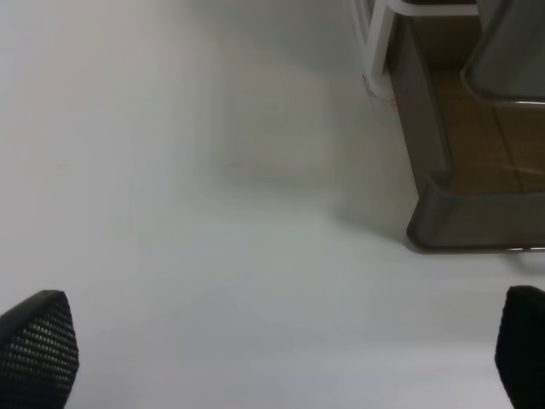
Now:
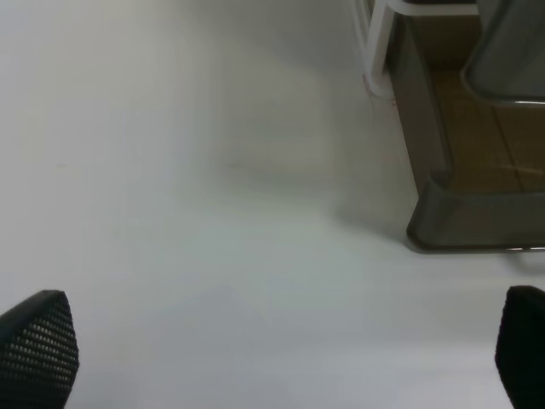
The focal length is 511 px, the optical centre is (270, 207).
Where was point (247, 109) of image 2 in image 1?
[64, 99]
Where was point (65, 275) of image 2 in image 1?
out of view
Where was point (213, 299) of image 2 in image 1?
[59, 258]
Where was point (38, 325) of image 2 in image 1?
on the gripper
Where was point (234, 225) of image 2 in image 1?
[70, 191]
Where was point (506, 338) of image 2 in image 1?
on the gripper
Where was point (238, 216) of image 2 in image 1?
[72, 183]
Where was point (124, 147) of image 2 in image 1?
out of view
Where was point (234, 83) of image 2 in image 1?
[46, 82]
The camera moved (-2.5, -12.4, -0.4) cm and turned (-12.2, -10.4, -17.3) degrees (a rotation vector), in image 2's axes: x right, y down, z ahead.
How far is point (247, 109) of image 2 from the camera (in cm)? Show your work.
In image 1: (64, 99)
Lens distortion: small
Corrected for the turn = (64, 99) rotated by (12.2, 10.4, 17.3) degrees = (211, -58)
Parallax in y = -58 - 109 = -167 px
Pixels from centre = -58 - 207 = -265 px
Depth = (focal length · move down - pixels from centre · move ahead) / parallax = (511 · (-12.4) - (-265) · (-0.4)) / (-167) = (-6336.4 - 106) / (-167) = -6442.4 / (-167) = 38.6 cm
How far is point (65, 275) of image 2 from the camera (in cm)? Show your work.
In image 1: out of view, so can't triangulate
Estimated depth ≈ 33.3 cm
